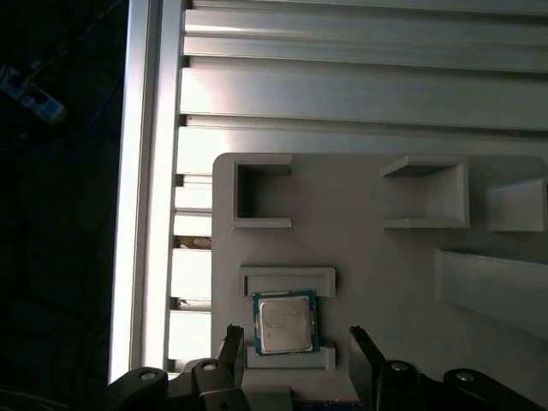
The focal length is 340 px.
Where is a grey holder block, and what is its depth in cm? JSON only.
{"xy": [516, 205], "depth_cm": 19.4}
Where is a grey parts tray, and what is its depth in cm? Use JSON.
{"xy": [362, 223], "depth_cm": 21.4}
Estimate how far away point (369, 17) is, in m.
0.23
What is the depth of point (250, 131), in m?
0.22
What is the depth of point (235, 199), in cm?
17.4
